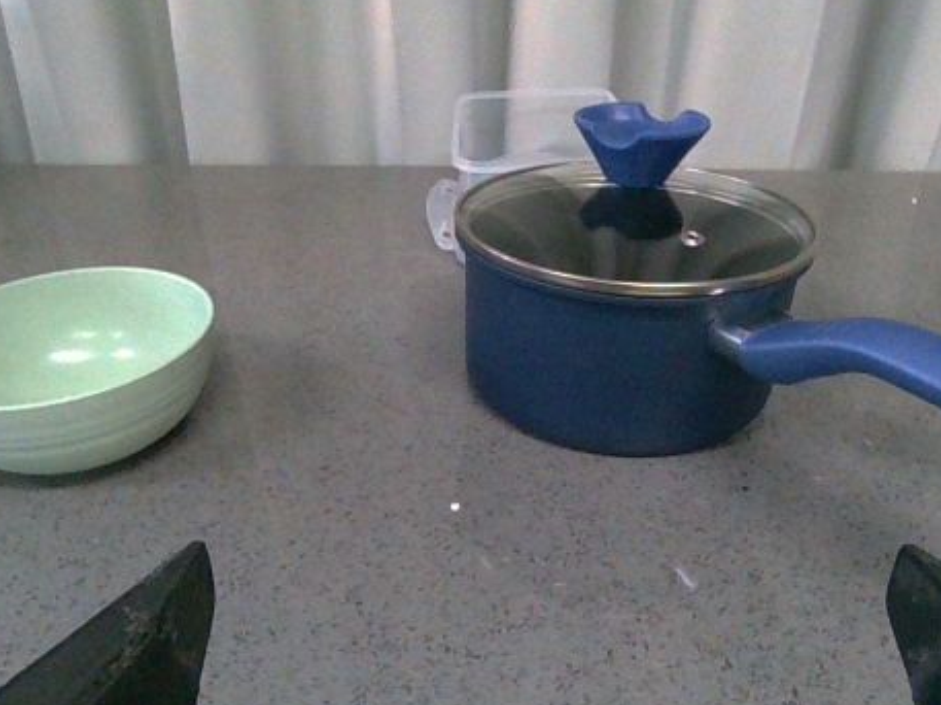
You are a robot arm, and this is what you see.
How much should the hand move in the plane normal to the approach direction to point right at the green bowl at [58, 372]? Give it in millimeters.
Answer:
220 to the left; 137 down
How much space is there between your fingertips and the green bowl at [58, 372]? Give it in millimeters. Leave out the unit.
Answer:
389
